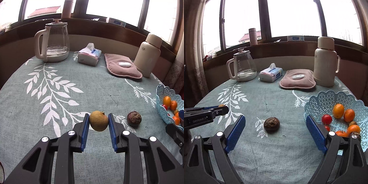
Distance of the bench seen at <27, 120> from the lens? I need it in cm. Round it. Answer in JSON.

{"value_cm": 16}

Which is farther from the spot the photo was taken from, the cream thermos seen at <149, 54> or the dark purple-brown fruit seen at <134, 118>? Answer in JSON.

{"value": "cream thermos"}

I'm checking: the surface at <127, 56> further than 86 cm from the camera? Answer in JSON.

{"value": false}

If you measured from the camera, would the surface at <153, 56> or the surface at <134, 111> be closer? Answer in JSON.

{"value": "surface at <134, 111>"}

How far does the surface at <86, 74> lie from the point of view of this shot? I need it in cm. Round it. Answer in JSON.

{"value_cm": 33}

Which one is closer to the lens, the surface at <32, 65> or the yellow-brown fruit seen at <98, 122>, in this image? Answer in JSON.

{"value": "yellow-brown fruit seen at <98, 122>"}

